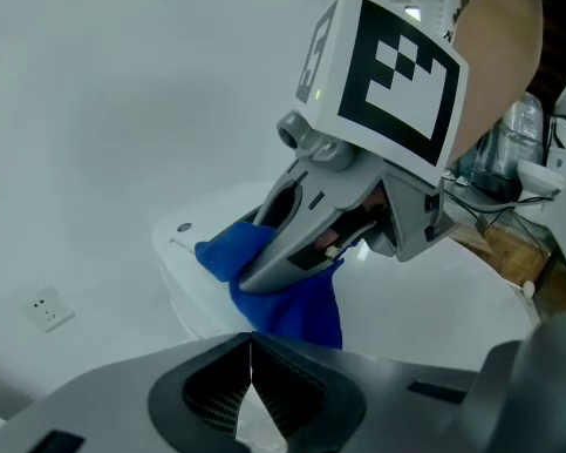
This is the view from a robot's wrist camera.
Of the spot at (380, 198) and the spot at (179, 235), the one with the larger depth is the spot at (179, 235).
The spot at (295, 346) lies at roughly 67 mm from the camera.
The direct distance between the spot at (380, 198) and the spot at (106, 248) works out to 423 mm.
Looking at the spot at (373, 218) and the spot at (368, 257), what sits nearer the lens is the spot at (373, 218).
